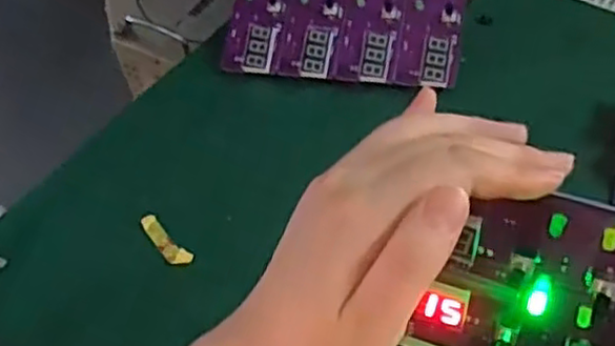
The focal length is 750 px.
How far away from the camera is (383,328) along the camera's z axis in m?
0.255

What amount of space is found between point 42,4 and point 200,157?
5.603ft

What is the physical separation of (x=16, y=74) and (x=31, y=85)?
48 millimetres

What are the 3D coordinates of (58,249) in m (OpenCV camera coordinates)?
(-0.169, 0.053, 0.517)

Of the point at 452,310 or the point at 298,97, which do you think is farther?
the point at 298,97

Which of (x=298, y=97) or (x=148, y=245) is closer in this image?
(x=148, y=245)

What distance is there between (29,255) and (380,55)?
294 millimetres

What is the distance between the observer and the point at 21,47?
2.079 metres

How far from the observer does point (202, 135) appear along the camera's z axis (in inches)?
22.68

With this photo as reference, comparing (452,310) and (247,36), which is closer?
(452,310)

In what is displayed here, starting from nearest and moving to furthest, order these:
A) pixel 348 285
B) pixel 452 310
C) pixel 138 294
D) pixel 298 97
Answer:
pixel 348 285 < pixel 452 310 < pixel 138 294 < pixel 298 97

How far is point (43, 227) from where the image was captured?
52.7cm

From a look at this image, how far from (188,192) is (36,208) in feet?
0.346

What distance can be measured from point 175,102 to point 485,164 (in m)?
0.372

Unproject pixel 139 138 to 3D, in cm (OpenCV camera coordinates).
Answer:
(-12.7, -2.6, 57.4)

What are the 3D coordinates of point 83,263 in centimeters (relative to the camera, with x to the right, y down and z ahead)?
(-15.1, 6.1, 51.2)

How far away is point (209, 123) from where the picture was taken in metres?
0.584

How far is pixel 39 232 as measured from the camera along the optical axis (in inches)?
20.70

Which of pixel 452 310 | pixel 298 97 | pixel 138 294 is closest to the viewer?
pixel 452 310

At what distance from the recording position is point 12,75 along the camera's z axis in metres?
2.078

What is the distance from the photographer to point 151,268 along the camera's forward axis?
20.07 inches

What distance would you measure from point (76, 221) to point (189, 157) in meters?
0.093

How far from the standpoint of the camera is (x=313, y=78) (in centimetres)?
59.3
